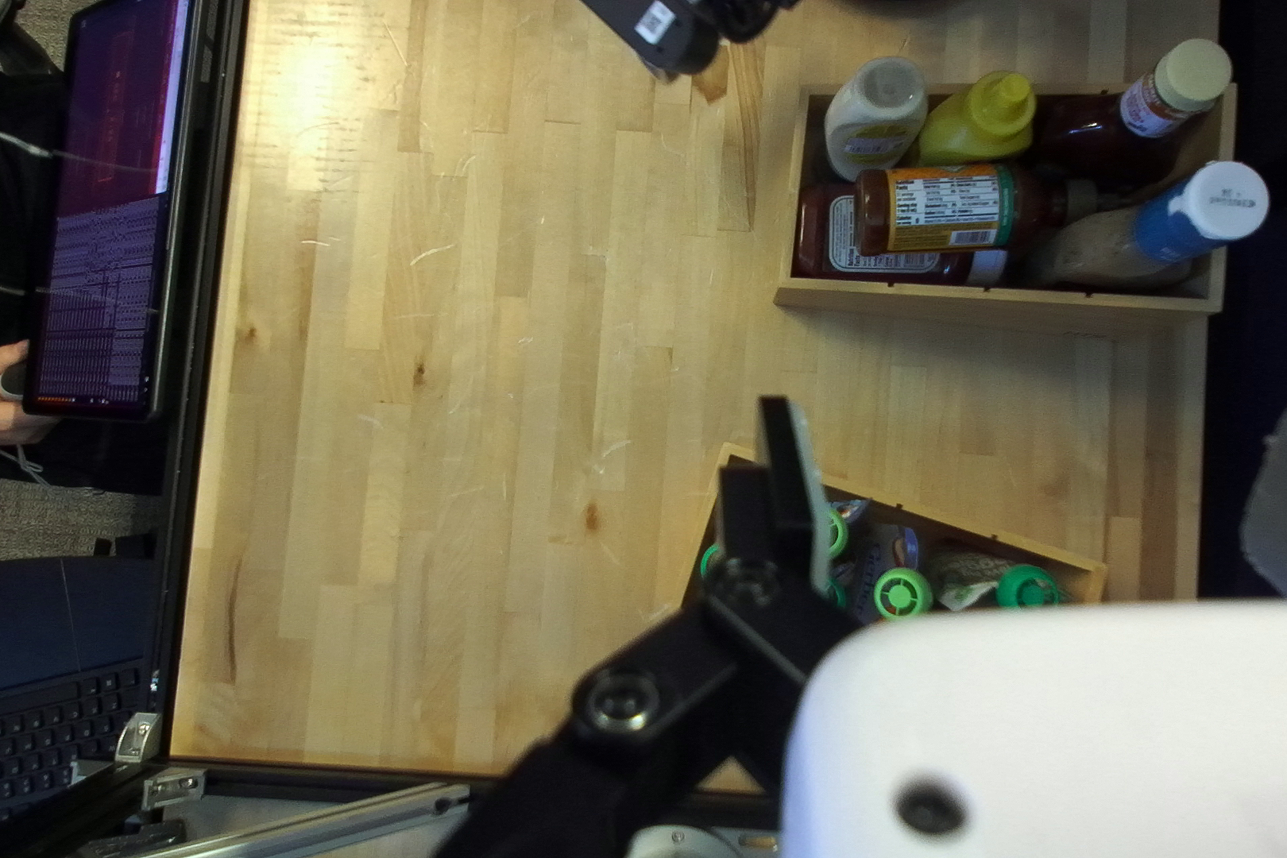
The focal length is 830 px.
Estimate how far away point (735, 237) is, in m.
0.647
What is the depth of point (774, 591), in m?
0.112
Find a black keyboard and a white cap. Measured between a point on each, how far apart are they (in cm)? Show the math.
Black keyboard: pixel (43, 725), depth ~ 80.2 cm
White cap: pixel (1192, 72), depth ~ 43.3 cm
Difference across the image ~ 100.7 cm
Depth difference = 80.2 - 43.3 = 36.9 cm
Straight-line distance = sqrt(difference across the image**2 + depth difference**2) = sqrt(100.7**2 + 36.9**2) = 107.2 cm
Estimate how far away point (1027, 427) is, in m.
0.637
